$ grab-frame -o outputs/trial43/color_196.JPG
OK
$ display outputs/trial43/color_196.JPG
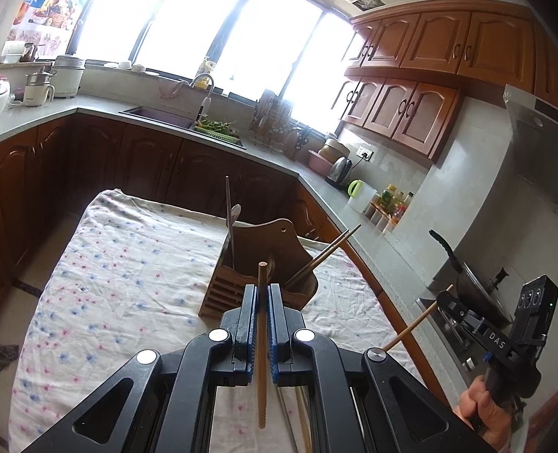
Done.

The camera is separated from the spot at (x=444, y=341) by 0.502 metres.
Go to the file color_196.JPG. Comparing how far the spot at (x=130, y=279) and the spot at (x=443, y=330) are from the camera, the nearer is the spot at (x=130, y=279).
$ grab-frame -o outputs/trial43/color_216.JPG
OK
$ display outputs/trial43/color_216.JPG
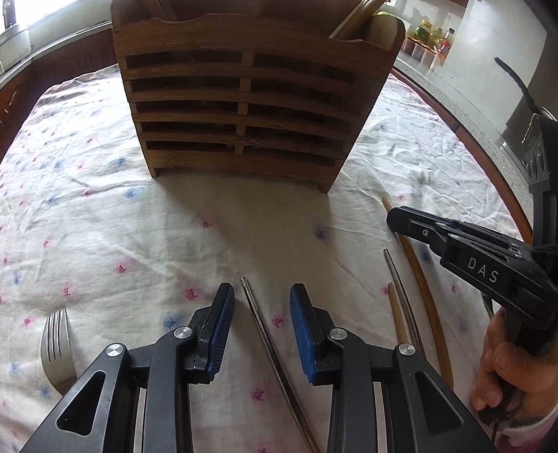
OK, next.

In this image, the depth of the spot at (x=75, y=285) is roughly 0.099 metres.
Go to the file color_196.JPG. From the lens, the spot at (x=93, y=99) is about 1.050 metres away.
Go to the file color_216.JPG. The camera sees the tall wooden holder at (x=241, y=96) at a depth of 0.109 metres.
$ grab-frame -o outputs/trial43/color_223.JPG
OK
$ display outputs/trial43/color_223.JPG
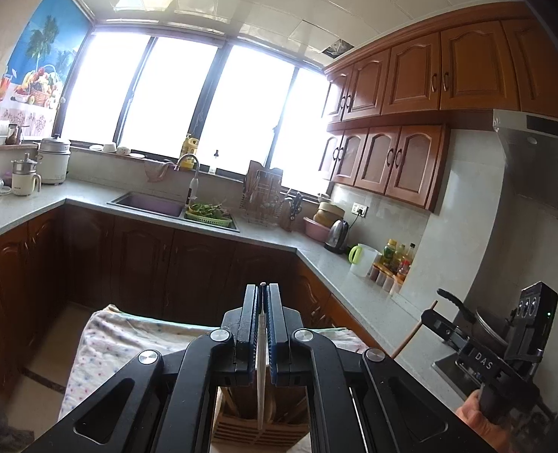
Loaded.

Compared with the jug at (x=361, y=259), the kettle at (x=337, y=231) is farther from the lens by 0.346 metres.
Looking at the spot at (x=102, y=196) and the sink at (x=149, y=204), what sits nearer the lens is the spot at (x=102, y=196).
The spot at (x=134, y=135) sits 1.545 metres from the camera.
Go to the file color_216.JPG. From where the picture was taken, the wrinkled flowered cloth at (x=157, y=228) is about 0.132 metres away.
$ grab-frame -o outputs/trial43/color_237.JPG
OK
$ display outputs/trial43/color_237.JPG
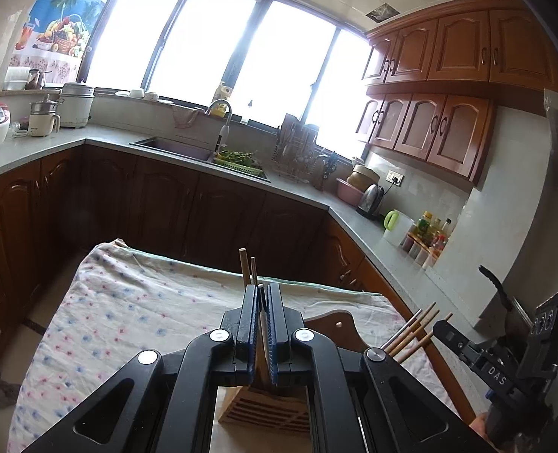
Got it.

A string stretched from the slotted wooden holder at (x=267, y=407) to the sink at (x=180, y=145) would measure 1.529 metres.
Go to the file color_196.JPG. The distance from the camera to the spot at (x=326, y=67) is 1.716 metres.
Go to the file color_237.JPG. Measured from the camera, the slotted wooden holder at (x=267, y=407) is 0.176 metres away.
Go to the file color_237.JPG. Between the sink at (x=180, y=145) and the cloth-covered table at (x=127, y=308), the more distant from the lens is the sink.
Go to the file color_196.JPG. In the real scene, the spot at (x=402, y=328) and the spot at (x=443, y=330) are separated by 0.177 metres, point to point.
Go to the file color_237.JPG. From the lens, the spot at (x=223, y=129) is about 1.381 metres away.
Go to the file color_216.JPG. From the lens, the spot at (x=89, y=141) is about 0.162 metres away.
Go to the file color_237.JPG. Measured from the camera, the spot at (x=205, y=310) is 0.370 metres away.
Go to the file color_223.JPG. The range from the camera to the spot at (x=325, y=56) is 1.533 metres.
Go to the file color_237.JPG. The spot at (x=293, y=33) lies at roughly 1.423 metres from the camera.
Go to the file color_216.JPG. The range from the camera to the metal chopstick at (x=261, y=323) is 0.117 metres.
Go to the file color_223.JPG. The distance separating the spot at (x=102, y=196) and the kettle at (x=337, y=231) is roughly 1.538 metres.
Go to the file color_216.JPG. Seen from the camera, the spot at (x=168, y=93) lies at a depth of 0.101 metres.
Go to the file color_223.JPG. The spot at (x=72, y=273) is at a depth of 0.988 metres.
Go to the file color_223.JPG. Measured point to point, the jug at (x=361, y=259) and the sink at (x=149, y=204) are 1.373 metres apart.
